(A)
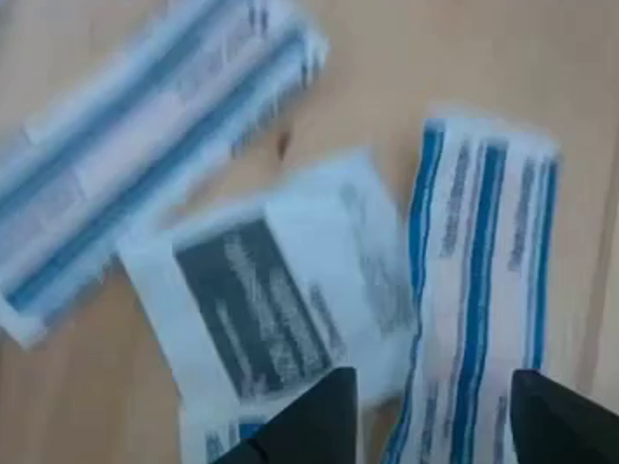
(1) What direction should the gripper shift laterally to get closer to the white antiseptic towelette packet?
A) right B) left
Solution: B
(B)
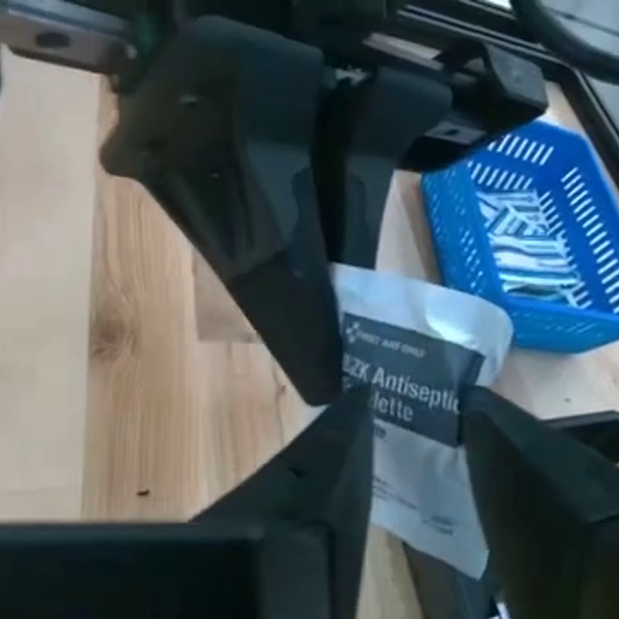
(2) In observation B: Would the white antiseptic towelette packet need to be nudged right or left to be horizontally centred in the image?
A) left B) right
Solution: A
